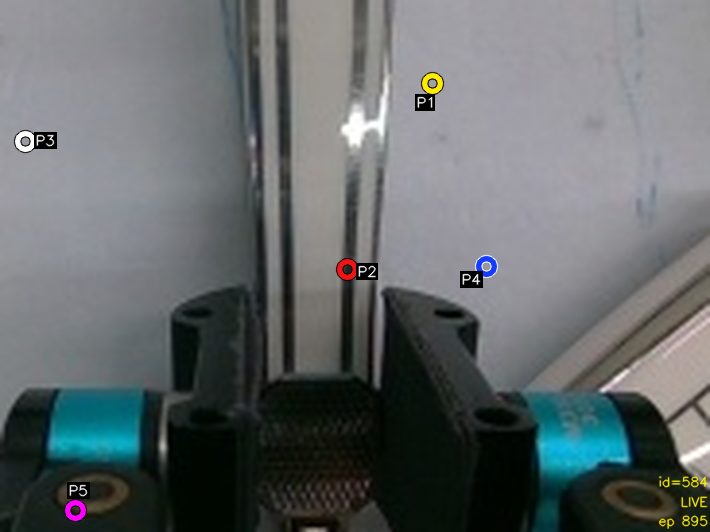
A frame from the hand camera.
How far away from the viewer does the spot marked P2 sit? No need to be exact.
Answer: 9 centimetres.
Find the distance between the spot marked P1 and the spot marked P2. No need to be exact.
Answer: 4 centimetres.
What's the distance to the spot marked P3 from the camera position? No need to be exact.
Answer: 11 centimetres.
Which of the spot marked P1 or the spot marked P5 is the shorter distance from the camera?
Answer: The spot marked P5.
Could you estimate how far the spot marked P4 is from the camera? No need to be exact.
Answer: 12 centimetres.
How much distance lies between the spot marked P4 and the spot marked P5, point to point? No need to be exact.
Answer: 7 centimetres.
